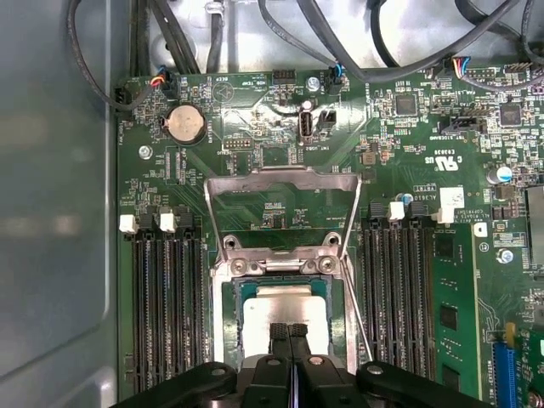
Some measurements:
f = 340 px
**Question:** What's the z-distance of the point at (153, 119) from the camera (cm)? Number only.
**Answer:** 18.9

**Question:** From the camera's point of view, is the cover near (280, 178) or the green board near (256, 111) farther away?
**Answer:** green board

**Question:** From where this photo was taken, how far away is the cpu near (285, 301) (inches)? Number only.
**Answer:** 6.8

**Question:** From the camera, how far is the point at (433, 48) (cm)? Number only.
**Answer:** 20.3

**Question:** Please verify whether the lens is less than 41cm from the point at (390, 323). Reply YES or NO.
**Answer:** YES

